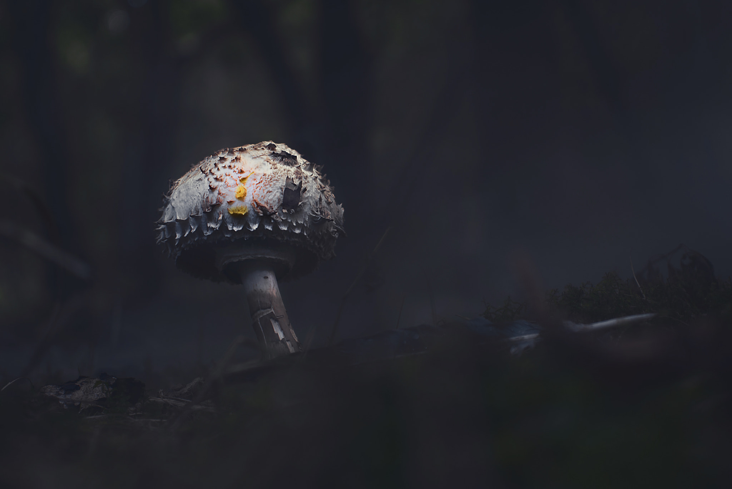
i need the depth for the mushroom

20.3 centimetres.

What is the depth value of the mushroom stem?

22.4 centimetres.

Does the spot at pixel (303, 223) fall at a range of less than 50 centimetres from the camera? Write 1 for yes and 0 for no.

1

